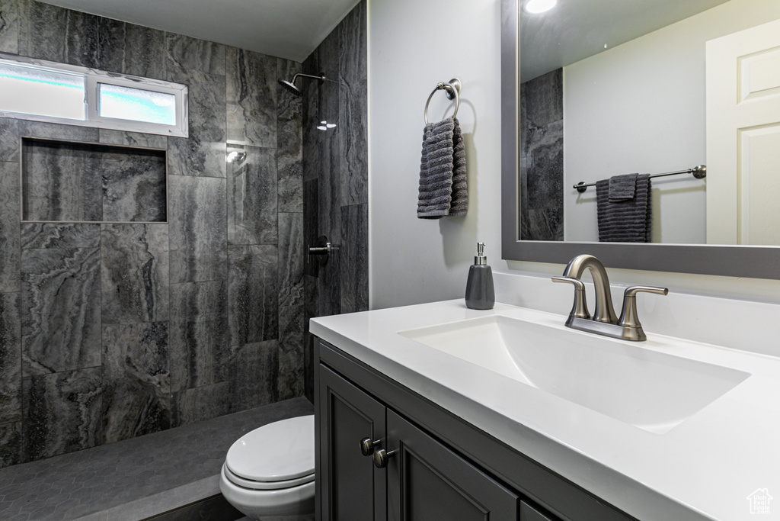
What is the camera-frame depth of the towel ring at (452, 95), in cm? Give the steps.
Opposite edges: (453, 78), (453, 118)
True size across the view ≈ 13.2 cm
Apparent size = 118 − 78 = 40 px
Focal length ≈ 390 px
Depth = focal length × true size ÷ apparent size = 390 × 13.2 ÷ 40 = 128.7 cm
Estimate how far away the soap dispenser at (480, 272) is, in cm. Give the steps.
Opposite edges: (480, 242), (479, 310)
True size across the view ≈ 18.5 cm
Apparent size = √((480 − 479)² + (310 − 242)²) = 68 px
Depth = focal length × true size ÷ apparent size = 390 × 18.5 ÷ 68 = 106.1 cm
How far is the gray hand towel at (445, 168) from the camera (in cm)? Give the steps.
Opposite edges: (442, 120), (442, 217)
True size across the view ≈ 30.2 cm
Apparent size = 217 − 120 = 97 px
Depth = focal length × true size ÷ apparent size = 390 × 30.2 ÷ 97 = 121.4 cm
